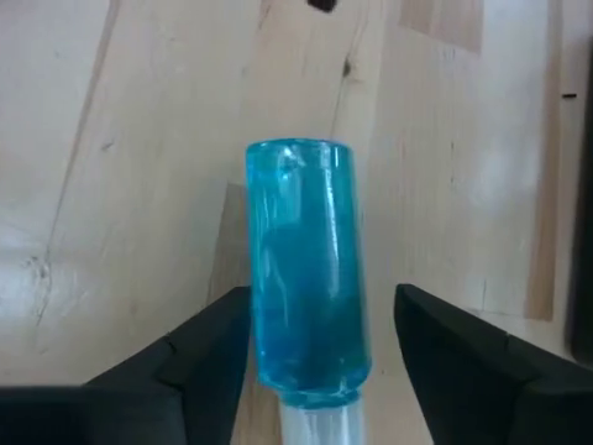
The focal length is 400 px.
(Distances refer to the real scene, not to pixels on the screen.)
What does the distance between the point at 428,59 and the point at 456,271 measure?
0.079 m

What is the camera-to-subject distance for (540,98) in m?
0.168

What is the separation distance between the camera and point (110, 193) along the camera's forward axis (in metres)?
0.109

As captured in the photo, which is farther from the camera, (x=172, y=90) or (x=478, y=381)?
(x=172, y=90)

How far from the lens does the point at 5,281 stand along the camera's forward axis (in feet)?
0.323

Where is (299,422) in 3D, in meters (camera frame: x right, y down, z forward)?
(0.001, 0.056, 0.112)

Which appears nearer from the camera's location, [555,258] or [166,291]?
[166,291]

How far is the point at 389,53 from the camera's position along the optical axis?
0.478 ft

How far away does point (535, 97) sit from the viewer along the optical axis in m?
0.167

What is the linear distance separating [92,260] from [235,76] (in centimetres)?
6.9

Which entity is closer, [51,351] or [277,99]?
[51,351]

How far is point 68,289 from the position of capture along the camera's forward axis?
103mm

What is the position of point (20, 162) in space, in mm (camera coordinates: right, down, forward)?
(-72, -16, 103)

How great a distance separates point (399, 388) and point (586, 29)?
0.180 meters

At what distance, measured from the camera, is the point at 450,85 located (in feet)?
0.502

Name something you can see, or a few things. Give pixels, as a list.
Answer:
- small clear-blue bottle (307, 265)

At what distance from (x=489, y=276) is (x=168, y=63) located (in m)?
0.132

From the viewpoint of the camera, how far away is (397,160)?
5.55 inches
